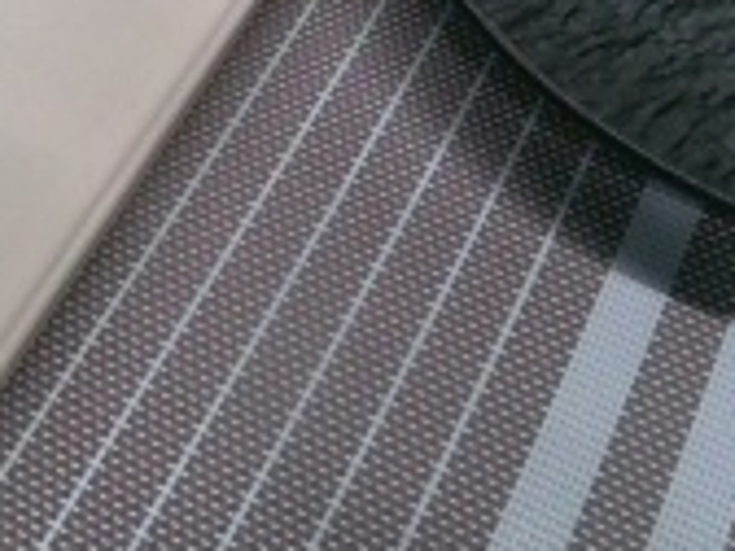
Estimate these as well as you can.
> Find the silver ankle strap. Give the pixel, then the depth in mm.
I can't find the silver ankle strap in this picture.
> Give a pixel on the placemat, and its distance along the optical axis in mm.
325,456, 164 millimetres
